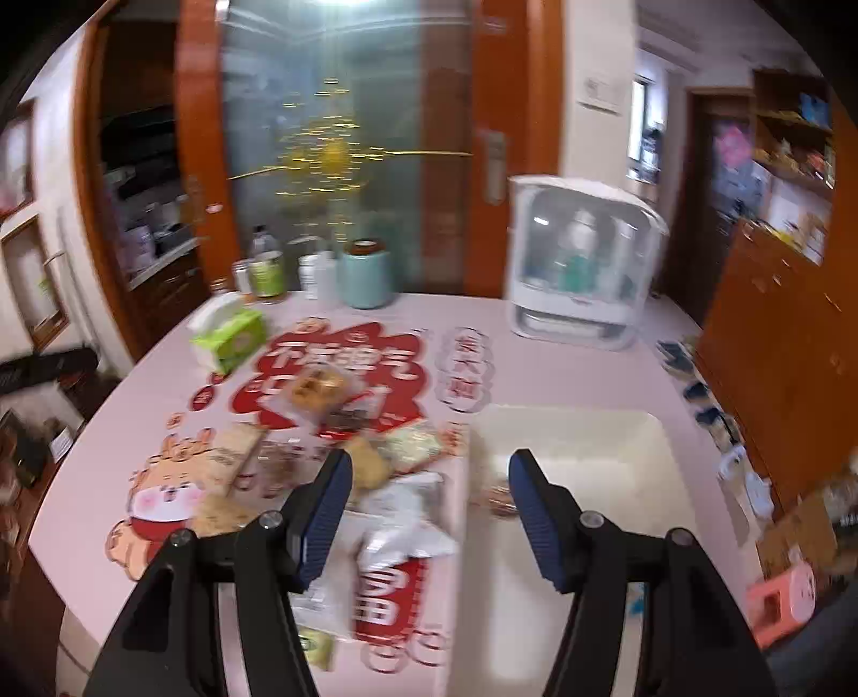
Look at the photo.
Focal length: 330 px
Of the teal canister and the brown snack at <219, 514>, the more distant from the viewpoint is the teal canister.
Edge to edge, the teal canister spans 11 cm.
